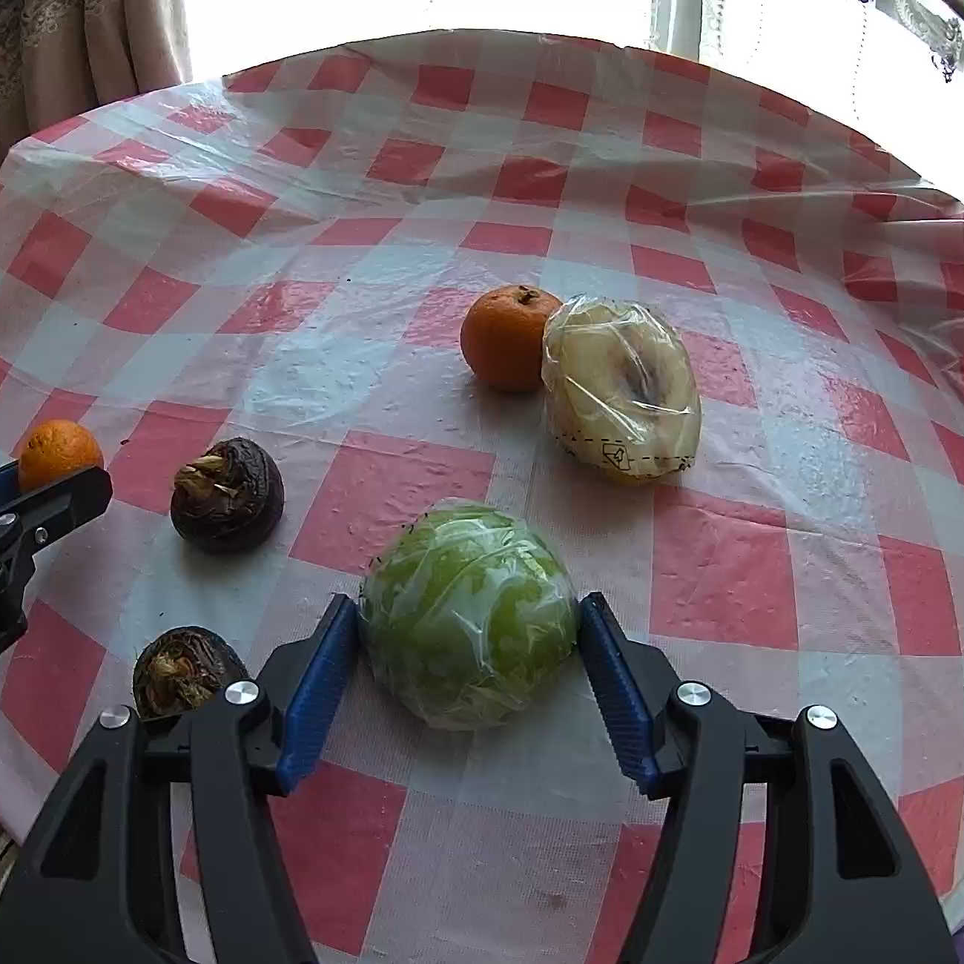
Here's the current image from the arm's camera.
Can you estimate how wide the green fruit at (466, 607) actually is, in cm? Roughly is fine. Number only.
5
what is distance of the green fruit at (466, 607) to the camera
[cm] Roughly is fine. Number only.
9
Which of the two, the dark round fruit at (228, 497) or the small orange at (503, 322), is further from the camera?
small orange
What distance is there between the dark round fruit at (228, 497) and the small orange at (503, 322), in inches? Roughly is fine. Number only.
4
